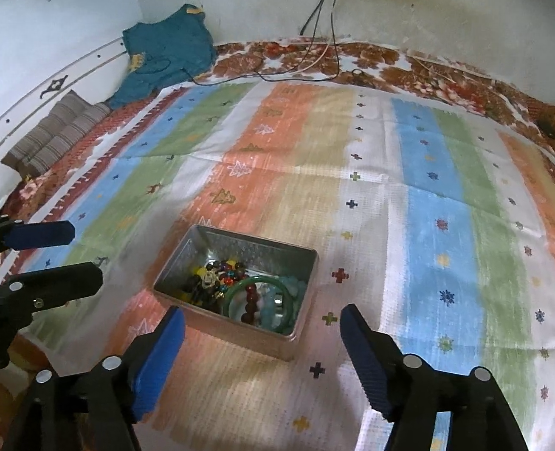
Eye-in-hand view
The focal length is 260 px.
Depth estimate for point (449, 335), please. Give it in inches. 8.9 inches
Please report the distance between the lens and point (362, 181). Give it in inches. 15.2 inches
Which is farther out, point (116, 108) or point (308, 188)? point (116, 108)
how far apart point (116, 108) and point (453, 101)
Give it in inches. 44.0 inches
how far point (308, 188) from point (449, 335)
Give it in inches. 11.0 inches
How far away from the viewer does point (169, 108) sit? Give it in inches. 25.5 inches
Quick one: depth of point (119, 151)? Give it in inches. 20.9 inches
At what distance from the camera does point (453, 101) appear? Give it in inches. 24.0 inches
